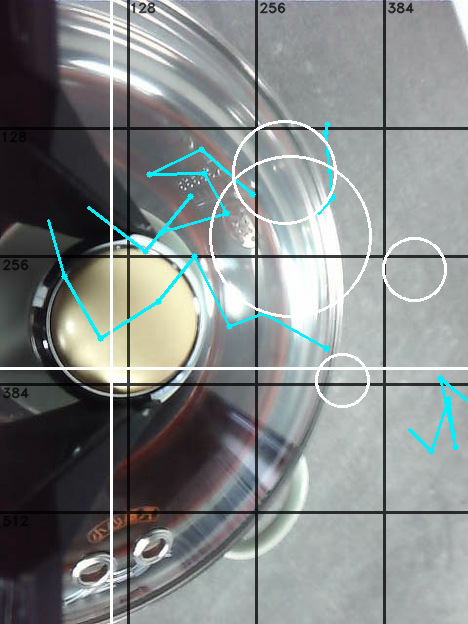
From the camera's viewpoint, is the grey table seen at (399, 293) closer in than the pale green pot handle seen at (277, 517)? nope
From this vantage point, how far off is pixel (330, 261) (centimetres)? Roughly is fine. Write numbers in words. twenty-two centimetres
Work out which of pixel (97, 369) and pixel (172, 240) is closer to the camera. pixel (97, 369)
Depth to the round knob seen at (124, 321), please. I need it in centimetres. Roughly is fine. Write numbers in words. eleven centimetres
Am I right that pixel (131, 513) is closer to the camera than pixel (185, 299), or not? nope
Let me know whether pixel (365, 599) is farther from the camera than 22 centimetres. yep
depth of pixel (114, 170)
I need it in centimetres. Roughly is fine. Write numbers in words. twenty centimetres
